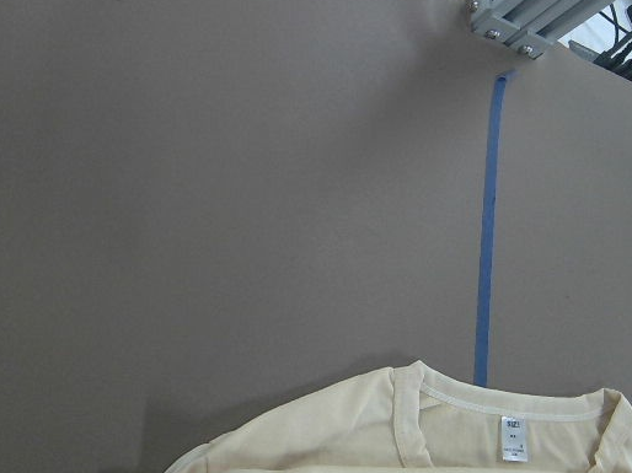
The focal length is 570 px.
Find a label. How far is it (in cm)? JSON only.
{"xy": [514, 426], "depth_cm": 35.9}
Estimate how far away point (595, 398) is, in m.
0.391
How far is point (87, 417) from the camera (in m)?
0.278
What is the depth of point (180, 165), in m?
0.330
